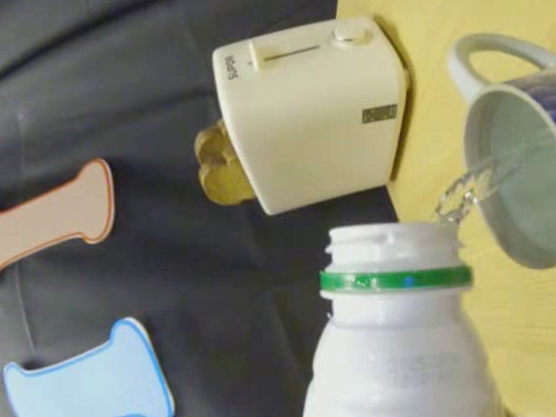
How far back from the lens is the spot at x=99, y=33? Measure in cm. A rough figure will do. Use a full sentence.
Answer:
The camera is separated from the spot at x=99, y=33 by 57 centimetres.
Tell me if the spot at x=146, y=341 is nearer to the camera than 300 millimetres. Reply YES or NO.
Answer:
NO
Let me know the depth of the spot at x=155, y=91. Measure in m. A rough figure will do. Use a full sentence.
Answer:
The distance from the camera to the spot at x=155, y=91 is 0.58 metres.
